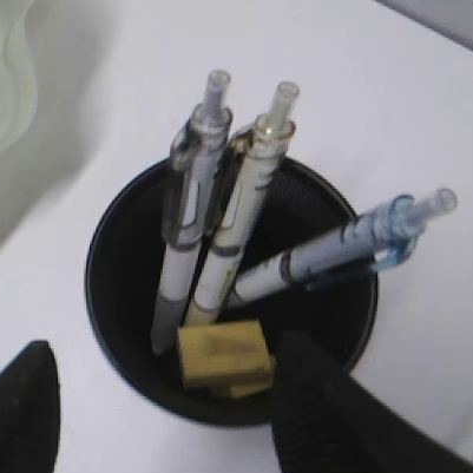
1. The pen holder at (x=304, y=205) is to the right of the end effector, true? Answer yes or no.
Yes
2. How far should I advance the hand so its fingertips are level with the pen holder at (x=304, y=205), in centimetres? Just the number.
7.2
